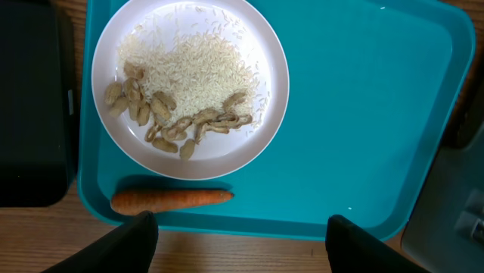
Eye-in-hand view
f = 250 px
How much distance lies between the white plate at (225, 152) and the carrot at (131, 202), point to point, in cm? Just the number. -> 11.0
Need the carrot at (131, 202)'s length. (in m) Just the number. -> 0.117
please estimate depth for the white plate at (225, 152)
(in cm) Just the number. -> 27.5
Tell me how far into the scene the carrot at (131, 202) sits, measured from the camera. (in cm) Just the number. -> 25.2
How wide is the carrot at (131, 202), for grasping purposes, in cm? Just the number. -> 2.0
